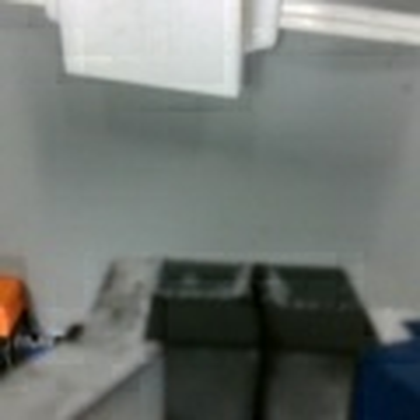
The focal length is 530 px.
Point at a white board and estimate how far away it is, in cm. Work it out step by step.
Location: (190, 47)
Endpoints: (64, 49), (239, 49)
Span in the image = 239 - 64 = 175 px
Actual span ≈ 4.2 cm
Depth = focal length * actual span / span in the image = 530 * 4.2 / 175 = 12.7 cm
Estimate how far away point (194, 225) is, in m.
0.177
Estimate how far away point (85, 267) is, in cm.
18.9
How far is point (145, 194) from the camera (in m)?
0.172
